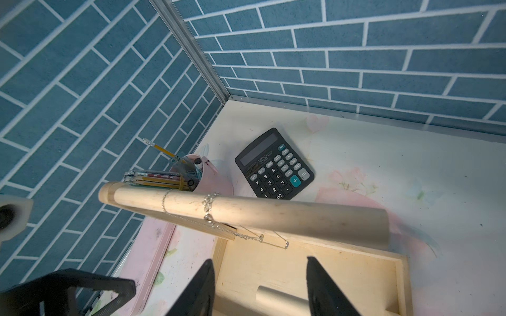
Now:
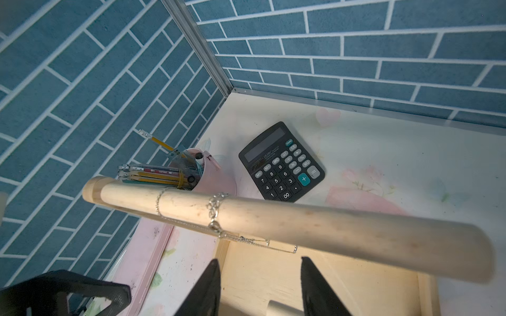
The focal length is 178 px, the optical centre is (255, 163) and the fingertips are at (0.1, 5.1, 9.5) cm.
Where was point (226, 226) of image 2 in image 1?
[218, 217]
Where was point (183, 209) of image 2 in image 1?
[184, 206]
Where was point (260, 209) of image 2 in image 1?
[243, 203]
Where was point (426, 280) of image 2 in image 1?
[400, 269]
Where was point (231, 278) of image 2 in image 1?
[229, 274]
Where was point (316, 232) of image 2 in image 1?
[281, 219]
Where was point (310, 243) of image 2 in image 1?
[278, 227]
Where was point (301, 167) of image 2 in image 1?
[292, 169]
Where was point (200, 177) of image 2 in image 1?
[199, 180]
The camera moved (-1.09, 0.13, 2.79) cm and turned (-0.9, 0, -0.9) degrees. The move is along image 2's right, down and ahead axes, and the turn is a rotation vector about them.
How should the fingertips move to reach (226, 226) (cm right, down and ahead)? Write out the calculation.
Same point in image 1: (218, 217)
Lens distortion: small
With the camera's turn undone = (218, 217) rotated by (0.9, 0, 0.9) degrees = (217, 213)
Disparity in y = 213 - 226 = -13 px
Pixels from centre = 213 - 163 = 50 px
Depth = (focal length * move down - pixels from centre * move ahead) / disparity = (178 * 0.13 - 50 * 2.79) / (-13) = (23.14 - 139.5) / (-13) = -116.36 / (-13) = 9.0 cm
Right of the camera ~ -1.4 cm
Down from the camera ~ 2.9 cm
Offset = (right, down, depth) - fingertips = (-1.4, 2.9, 9.0) - (0.1, 5.1, 9.5) = (-1.5, -2.2, -0.5) cm
Between the fingers? no
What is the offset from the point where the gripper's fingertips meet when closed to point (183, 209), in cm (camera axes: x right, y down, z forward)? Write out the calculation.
Same point in image 1: (184, 206)
Lens distortion: small
With the camera's turn undone = (184, 206) rotated by (0.9, 0, 0.9) degrees = (184, 202)
Disparity in y = 202 - 209 = -7 px, too small to triangulate
Estimated depth ~ 10.6 cm
Right of the camera = (x - centre x) * depth / focal length = (183 - 255) * 10.6 / 178 = -4.3 cm
Down from the camera = (y - centre y) * depth / focal length = (209 - 163) * 10.6 / 178 = 2.7 cm
Offset = (right, down, depth) - fingertips = (-4.3, 2.7, 10.6) - (0.1, 5.1, 9.5) = (-4.4, -2.4, 1.1) cm
Between the fingers? no
